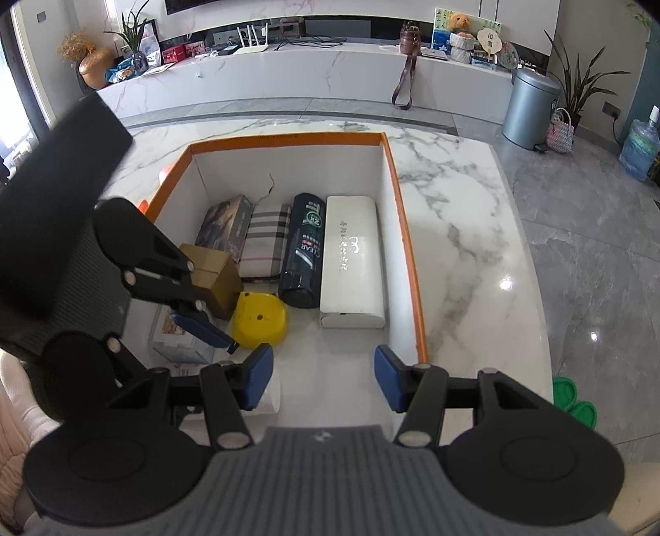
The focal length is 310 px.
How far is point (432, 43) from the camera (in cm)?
133.1
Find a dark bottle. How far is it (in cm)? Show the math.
Pixel: (305, 251)
Endpoints: (285, 249), (323, 252)
Apparent size = sqrt((323 - 285)**2 + (252 - 249)**2) = 38 px
Real size ~ 3.8 cm
Depth = focal length * real size / apparent size = 310 * 3.8 / 38 = 31.0 cm
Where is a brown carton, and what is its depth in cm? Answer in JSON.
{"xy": [212, 276], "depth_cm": 26.1}
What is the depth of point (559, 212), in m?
0.982
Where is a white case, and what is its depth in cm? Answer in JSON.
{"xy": [350, 264], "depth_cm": 30.0}
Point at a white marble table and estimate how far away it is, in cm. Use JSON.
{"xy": [462, 231], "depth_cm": 36.4}
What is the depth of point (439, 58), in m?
1.270
